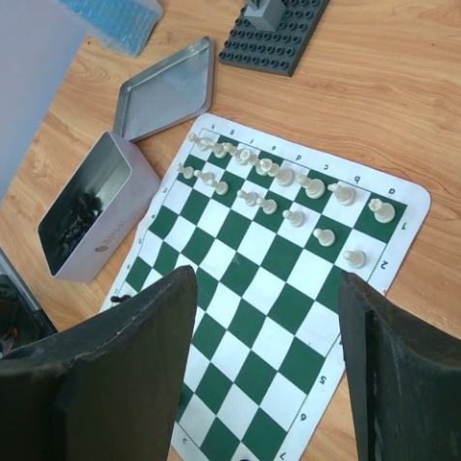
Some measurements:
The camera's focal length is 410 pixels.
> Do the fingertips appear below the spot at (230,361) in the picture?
No.
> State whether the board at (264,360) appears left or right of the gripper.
Horizontally, the board at (264,360) is offset from the gripper to the left.
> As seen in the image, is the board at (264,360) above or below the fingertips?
The board at (264,360) appears below the fingertips in the image.
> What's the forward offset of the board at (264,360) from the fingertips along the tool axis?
The forward offset of the board at (264,360) from the gripper's fingertips along the tool axis is 7.1 centimeters.
